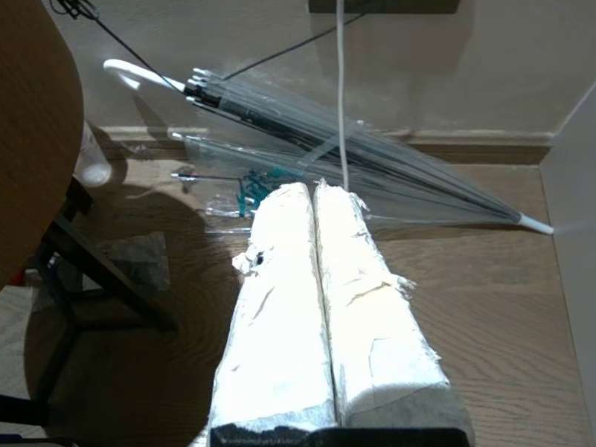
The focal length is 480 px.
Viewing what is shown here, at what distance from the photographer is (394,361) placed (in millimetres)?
76

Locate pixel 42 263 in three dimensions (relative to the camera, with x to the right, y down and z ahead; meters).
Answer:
(-0.408, 0.064, 0.736)

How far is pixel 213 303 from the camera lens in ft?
2.495

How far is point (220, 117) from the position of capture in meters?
0.730

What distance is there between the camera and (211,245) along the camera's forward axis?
79.0 cm

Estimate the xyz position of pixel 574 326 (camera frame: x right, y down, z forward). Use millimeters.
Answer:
(405, 152, 720)

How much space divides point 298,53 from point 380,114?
18.6 centimetres

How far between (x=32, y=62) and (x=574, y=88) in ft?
2.253

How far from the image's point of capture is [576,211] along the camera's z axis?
717mm

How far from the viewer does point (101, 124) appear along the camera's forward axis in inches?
32.31

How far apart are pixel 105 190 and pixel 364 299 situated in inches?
32.14

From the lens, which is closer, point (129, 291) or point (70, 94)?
point (70, 94)

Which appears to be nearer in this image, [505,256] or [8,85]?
[8,85]

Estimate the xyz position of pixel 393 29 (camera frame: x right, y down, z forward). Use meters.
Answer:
(0.117, -0.242, 0.603)

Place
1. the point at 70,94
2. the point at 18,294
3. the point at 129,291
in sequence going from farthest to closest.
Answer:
the point at 18,294 > the point at 129,291 > the point at 70,94

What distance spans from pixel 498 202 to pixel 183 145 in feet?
1.754

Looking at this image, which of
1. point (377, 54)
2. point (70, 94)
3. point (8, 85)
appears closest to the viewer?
point (8, 85)

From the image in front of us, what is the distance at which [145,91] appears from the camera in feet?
2.367

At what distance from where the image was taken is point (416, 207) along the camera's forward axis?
0.768 m

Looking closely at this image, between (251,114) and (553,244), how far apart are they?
0.520 m

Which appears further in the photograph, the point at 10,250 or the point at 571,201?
the point at 571,201

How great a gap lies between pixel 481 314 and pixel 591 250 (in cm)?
17.7

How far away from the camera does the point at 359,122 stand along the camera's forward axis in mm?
768
